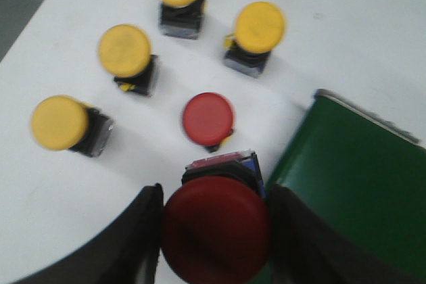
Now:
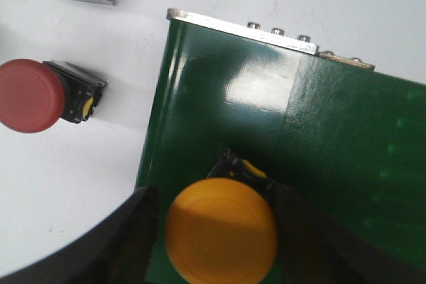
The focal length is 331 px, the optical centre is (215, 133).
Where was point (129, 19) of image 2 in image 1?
[262, 90]
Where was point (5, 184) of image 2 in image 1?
[125, 186]
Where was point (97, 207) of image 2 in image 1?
hidden
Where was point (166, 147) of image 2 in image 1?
[294, 183]
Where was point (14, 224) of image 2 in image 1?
hidden
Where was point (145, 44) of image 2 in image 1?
[268, 109]
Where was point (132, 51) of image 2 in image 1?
[257, 112]
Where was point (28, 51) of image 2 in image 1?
[182, 91]
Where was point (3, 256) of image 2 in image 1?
hidden
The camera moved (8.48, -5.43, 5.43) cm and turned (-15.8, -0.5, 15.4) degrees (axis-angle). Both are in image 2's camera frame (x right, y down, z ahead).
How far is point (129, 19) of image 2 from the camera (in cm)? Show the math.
Same point in image 1: (262, 90)
Lens distortion: small
With the camera's turn undone = (262, 90) rotated by (15.8, 0.5, -15.4) degrees = (242, -21)
Shift in x = 242 - 129 = 113 px
Pixels from centre = 242 - 215 = 27 px
Depth = (focal length * move right - pixels from centre * move ahead) / shift = (331 * 8.48 - 27 * 5.43) / 113 = (2806.88 - 146.61) / 113 = 2660.27 / 113 = 23.5 cm
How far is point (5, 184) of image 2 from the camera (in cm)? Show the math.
Same point in image 1: (125, 186)
Lens distortion: small
With the camera's turn undone = (125, 186) rotated by (15.8, 0.5, -15.4) degrees = (134, 116)
Shift in x = 134 - 5 = 129 px
Pixels from centre = 134 - 215 = -81 px
Depth = (focal length * move right - pixels from centre * move ahead) / shift = (331 * 8.48 - (-81) * 5.43) / 129 = (2806.88 - (-439.83)) / 129 = 3246.71 / 129 = 25.2 cm
